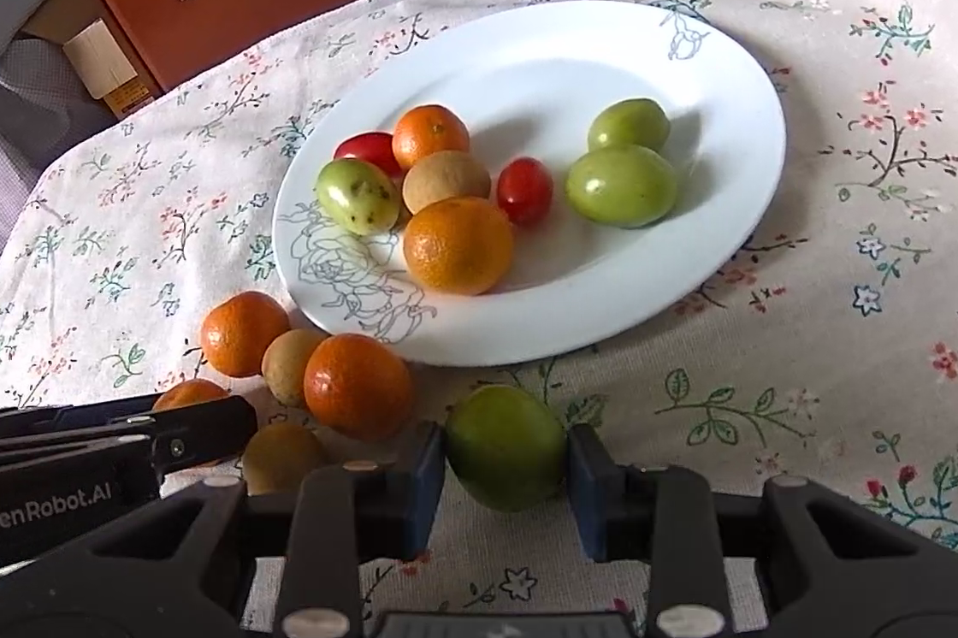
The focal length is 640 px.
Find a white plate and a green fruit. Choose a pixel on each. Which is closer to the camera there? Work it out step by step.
White plate: at (725, 55), depth ≈ 24.0 cm
Green fruit: at (505, 444), depth ≈ 13.4 cm
Depths: 13.4 < 24.0
Closer to the camera: green fruit
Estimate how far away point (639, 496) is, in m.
0.099
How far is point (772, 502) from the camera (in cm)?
8.1
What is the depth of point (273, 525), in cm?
8.7
